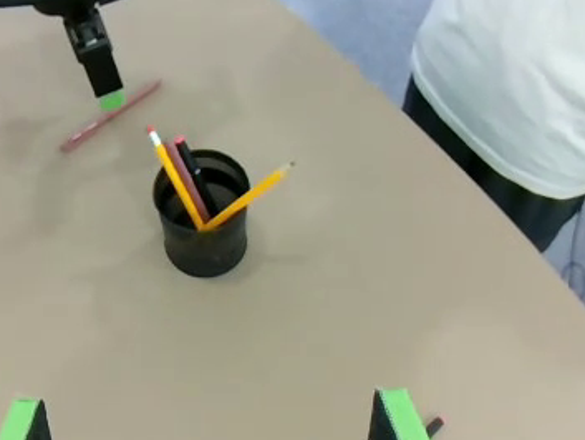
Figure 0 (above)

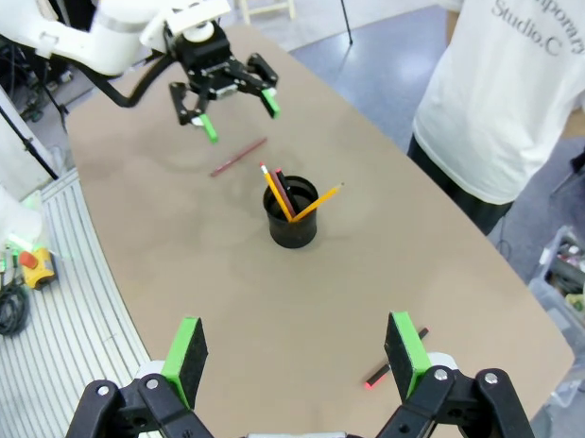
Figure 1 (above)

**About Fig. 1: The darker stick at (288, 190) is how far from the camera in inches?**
About 21.0 in

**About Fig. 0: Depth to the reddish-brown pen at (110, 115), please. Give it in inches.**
About 25.8 in

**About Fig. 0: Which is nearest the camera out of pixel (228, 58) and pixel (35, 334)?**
Pixel (35, 334)

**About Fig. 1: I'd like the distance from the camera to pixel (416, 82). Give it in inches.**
About 84.8 in

